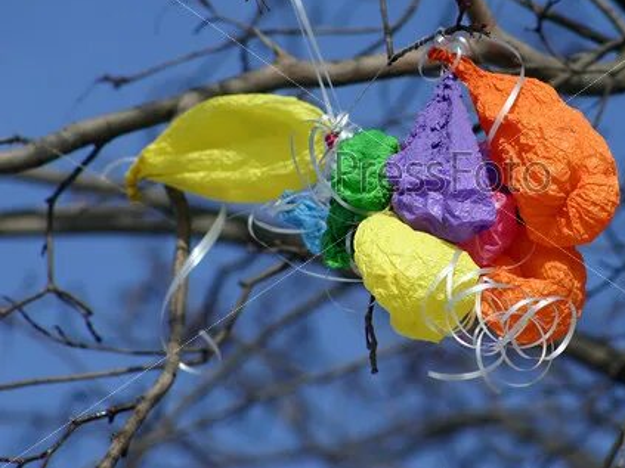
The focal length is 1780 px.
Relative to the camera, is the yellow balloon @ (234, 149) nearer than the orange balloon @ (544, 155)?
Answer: No.
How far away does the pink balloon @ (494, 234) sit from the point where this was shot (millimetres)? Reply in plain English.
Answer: The depth of the pink balloon @ (494, 234) is 1675 millimetres.
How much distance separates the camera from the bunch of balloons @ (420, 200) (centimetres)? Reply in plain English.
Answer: The bunch of balloons @ (420, 200) is at a depth of 166.6 centimetres.
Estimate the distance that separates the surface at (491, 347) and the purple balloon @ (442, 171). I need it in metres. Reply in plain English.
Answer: The 3D distance between the surface at (491, 347) and the purple balloon @ (442, 171) comes to 0.178 metres.
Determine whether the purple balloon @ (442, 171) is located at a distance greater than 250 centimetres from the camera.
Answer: No.
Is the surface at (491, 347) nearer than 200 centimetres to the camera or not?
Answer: Yes.
